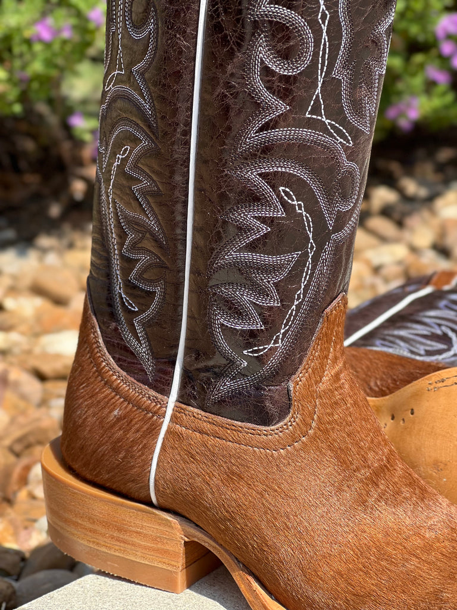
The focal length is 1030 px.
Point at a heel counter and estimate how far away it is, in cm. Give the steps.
Location: (109, 418)
Edge pixels: (85, 301), (129, 495)
Span in pixels = √((129 − 85)² + (495 − 301)²) = 199 px
Real span ≈ 9.9 cm
Distance from the camera = focal length × real span / span in pixels = 1030 × 9.9 / 199 = 51.2 cm
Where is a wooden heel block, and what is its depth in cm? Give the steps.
Location: (119, 531)
Edge pixels: (44, 486), (201, 578)
Span in pixels = √((201 − 44)² + (578 − 486)²) = 182 px
Real span ≈ 9.1 cm
Distance from the camera = focal length × real span / span in pixels = 1030 × 9.1 / 182 = 51.5 cm
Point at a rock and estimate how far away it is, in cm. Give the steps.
Location: (42, 584)
Edge pixels: (16, 594), (75, 574)
Span in pixels = √((75 − 16)² + (594 − 574)²) = 62 px
Real span ≈ 3.6 cm
Distance from the camera = focal length × real span / span in pixels = 1030 × 3.6 / 62 = 59.8 cm
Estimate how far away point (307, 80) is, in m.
0.44
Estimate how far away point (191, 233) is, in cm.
47.0
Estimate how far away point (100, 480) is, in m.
0.52
